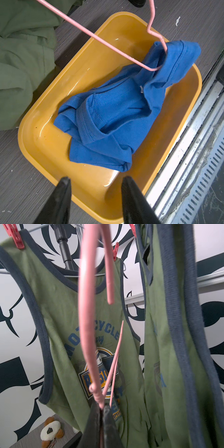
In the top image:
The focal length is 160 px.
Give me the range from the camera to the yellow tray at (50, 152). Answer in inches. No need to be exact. 13
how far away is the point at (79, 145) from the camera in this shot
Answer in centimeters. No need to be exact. 33
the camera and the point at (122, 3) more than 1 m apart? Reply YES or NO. NO
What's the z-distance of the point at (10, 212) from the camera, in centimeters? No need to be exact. 30
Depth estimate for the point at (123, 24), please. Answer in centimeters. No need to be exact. 36
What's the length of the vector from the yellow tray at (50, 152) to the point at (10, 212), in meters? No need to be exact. 0.13
